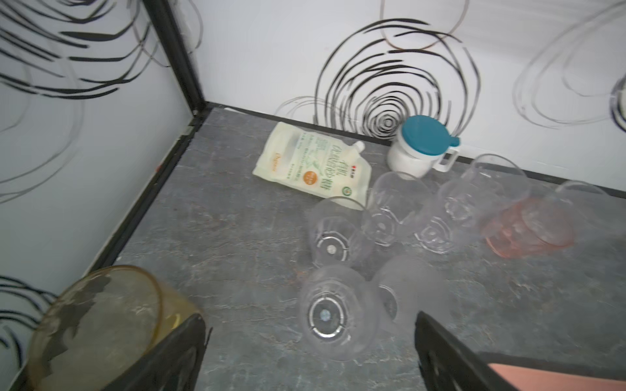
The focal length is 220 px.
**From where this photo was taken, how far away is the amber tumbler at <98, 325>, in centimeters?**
16.4cm

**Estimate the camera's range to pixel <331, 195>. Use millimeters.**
388mm

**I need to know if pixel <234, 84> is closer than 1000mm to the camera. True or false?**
true

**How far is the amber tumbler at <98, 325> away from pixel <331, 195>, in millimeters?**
312mm

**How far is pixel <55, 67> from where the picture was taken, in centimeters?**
26.3cm

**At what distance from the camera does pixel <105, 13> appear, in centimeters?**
30.4cm

